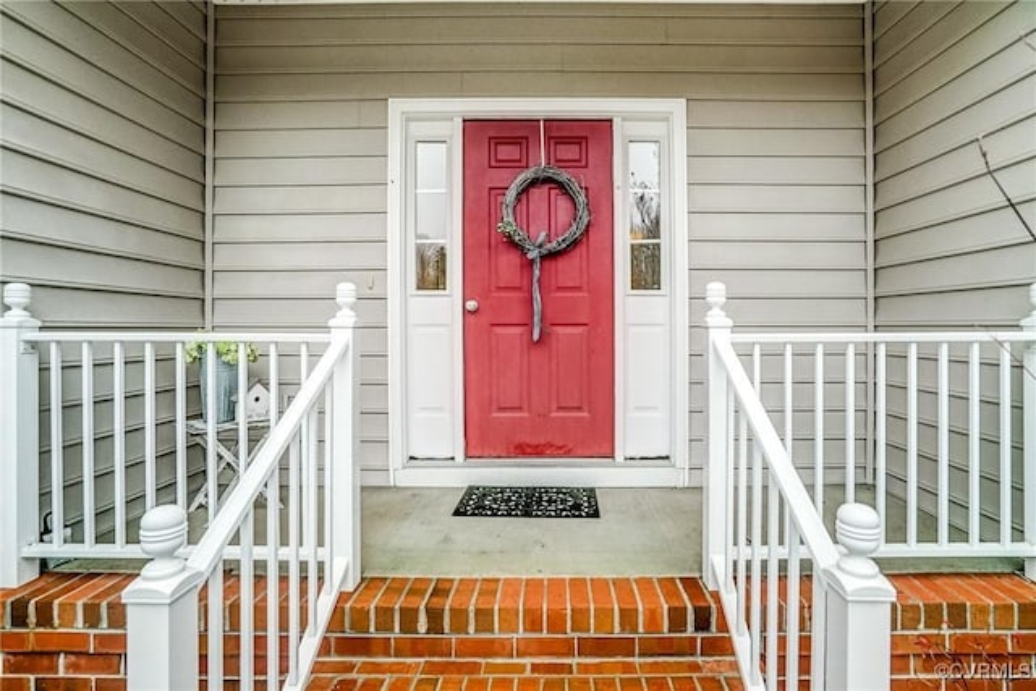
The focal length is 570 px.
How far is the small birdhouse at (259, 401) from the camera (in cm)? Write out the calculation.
Opposite edges: (257, 381), (257, 420)
True span ~ 18.1 cm
Span in the image = 420 - 381 = 39 px
Distance = focal length * true span / span in the image = 570 * 18.1 / 39 = 264.5 cm
